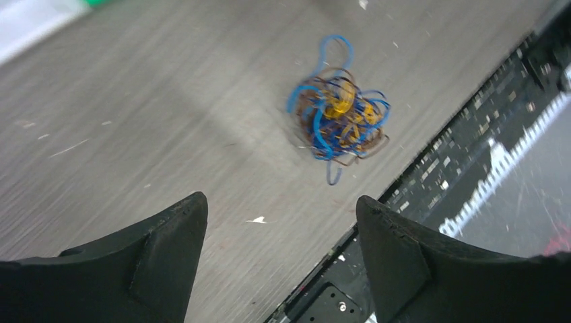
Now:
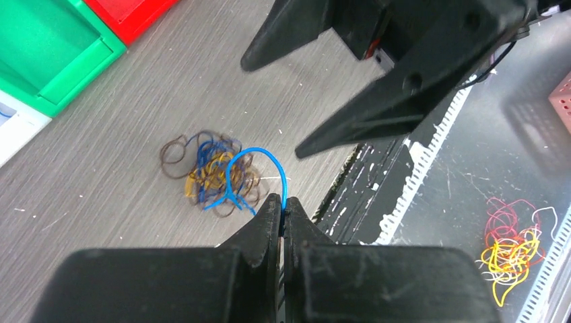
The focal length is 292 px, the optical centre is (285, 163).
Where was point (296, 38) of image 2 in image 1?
moved
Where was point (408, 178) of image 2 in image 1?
[481, 183]
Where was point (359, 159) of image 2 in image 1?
[436, 151]
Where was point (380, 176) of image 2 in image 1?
[452, 174]
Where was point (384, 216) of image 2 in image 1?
[446, 220]
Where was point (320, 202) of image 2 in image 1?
[383, 190]
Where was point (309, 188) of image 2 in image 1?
[376, 171]
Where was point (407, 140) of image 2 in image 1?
[491, 139]
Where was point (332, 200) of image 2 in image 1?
[396, 191]
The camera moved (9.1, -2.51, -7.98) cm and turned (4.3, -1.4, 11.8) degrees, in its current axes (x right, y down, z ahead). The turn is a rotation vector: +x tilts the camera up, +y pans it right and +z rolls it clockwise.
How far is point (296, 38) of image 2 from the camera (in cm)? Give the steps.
In image 1: it moved, so can't triangulate
Estimated depth ≈ 20.6 cm
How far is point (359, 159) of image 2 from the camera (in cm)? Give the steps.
In image 1: (436, 151)
Lens distortion: small
With the camera's turn undone = (436, 151) rotated by (-4.3, 1.4, -11.8) degrees = (441, 141)
Shift in x = 441 - 359 = 82 px
Pixels from centre = 441 - 285 = 156 px
Depth = (focal length * move right - pixels from centre * move ahead) / shift = (292 * 9.1 - 156 * (-7.98)) / 82 = (2657.2 - (-1244.88)) / 82 = 3902.08 / 82 = 47.6 cm
